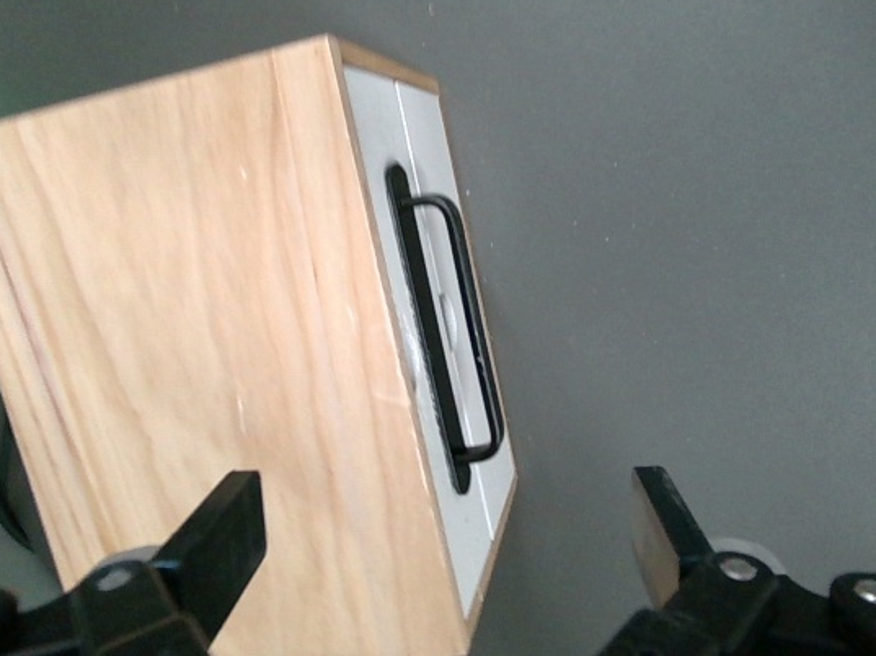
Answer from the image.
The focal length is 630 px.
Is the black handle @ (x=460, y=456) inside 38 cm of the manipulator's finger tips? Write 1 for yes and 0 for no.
1
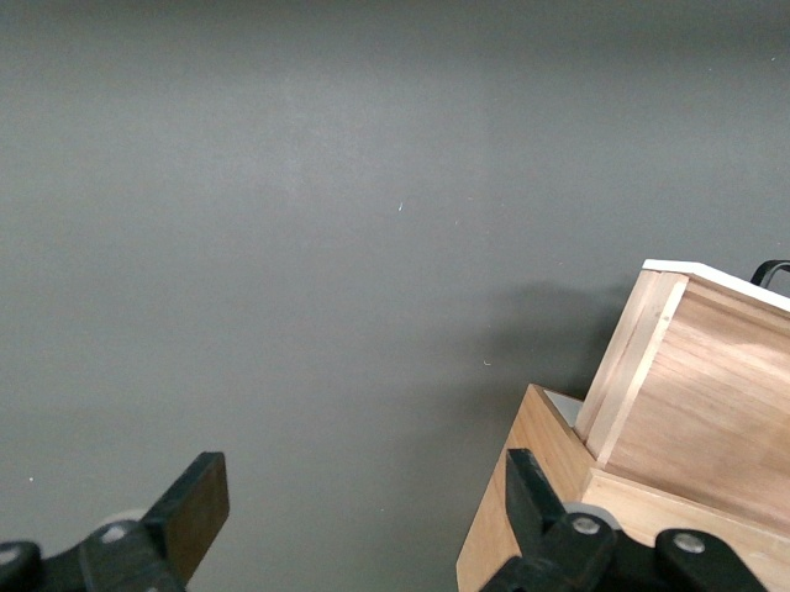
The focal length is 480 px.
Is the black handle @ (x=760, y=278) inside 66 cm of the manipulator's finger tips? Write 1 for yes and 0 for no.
1
